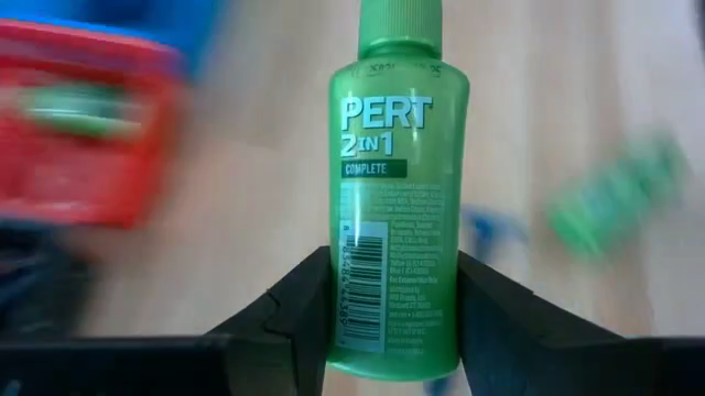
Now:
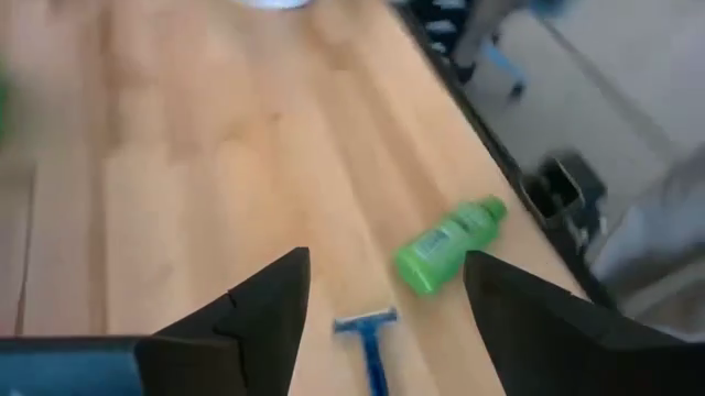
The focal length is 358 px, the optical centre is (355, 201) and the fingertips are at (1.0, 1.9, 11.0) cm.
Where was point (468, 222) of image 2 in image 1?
[645, 176]
